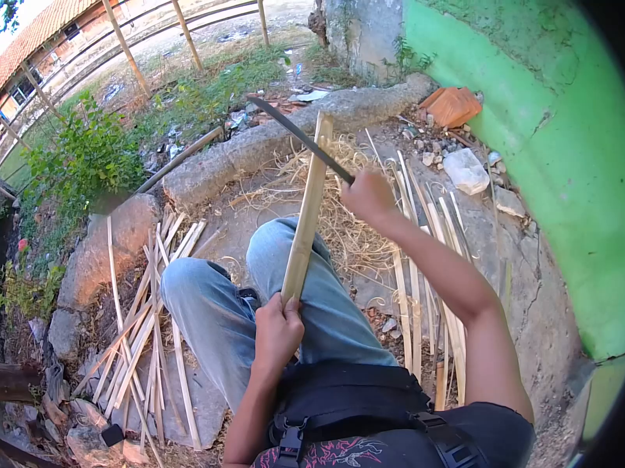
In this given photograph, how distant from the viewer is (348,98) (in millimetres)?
1205

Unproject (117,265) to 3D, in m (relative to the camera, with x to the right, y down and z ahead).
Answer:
(-0.897, 0.149, 0.843)

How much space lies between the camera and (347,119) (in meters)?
1.165

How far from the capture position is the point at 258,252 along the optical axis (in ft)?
1.282

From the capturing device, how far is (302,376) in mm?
351

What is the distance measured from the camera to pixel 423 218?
966mm

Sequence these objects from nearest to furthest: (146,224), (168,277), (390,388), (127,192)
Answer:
(390,388) → (168,277) → (146,224) → (127,192)

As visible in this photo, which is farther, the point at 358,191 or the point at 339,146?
the point at 339,146

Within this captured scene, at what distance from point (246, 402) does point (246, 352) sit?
102 millimetres

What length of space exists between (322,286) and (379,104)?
1216mm

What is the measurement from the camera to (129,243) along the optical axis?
869 millimetres

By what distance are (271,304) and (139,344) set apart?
0.748 m

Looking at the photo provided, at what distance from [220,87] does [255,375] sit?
158.2 centimetres

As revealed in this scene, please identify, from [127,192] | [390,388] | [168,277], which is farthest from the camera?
[127,192]

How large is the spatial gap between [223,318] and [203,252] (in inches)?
24.42

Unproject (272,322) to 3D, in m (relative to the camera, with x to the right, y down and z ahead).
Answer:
(-0.054, 0.123, 0.319)

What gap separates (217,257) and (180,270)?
56.3cm

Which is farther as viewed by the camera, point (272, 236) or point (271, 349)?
point (272, 236)

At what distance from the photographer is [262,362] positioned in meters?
0.298

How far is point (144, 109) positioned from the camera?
204.6cm

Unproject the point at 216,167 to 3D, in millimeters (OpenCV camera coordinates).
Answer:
(-432, -309, 1012)

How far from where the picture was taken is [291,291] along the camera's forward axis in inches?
14.59

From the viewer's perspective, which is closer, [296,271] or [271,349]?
[271,349]
